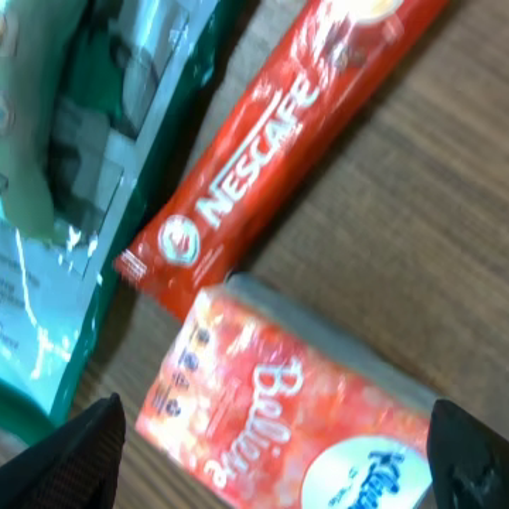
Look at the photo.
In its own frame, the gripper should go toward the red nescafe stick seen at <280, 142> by 0.1 cm to the right and 4.7 cm up.
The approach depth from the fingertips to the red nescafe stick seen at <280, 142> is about 5.3 cm.
